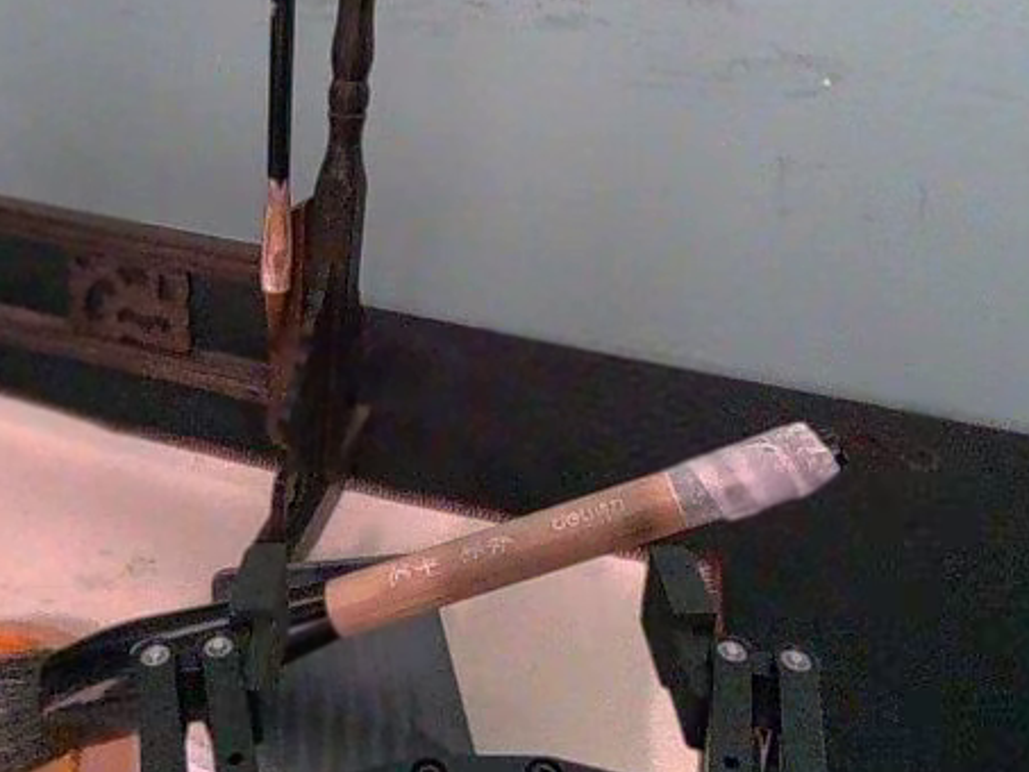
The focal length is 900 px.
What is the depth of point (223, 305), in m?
0.34
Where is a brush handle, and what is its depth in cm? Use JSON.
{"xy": [737, 482], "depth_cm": 18.6}
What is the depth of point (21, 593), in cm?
29.6
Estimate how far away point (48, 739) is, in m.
0.21
